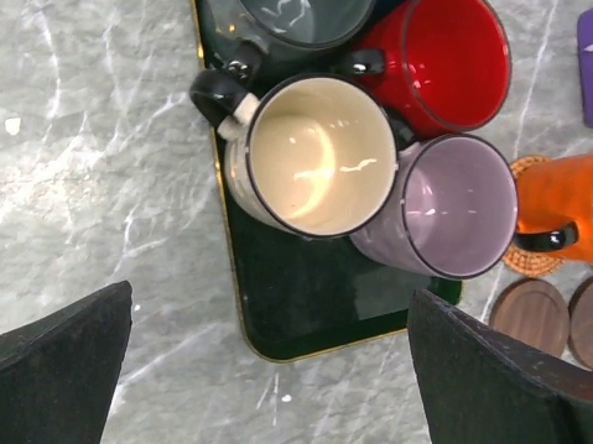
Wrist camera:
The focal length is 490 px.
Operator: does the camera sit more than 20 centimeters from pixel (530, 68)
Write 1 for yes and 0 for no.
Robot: 1
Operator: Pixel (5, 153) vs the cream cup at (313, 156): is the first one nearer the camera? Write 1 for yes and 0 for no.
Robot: 1
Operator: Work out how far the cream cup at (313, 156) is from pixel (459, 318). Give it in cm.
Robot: 24.2
